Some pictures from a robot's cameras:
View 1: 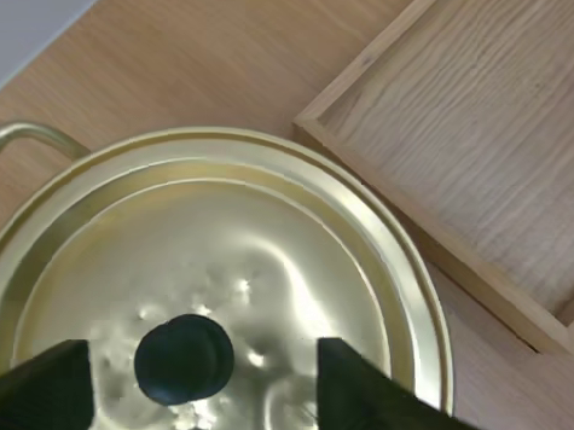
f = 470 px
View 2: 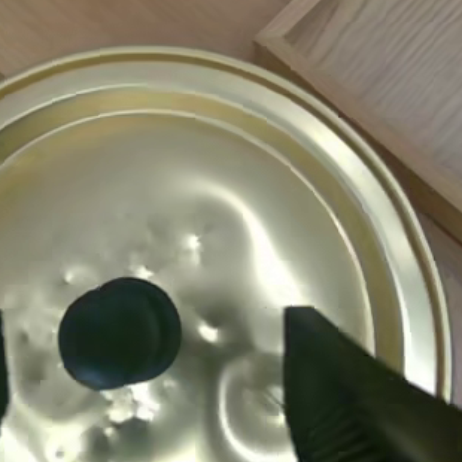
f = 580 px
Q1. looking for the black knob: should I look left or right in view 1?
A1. left

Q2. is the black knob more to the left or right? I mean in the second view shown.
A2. left

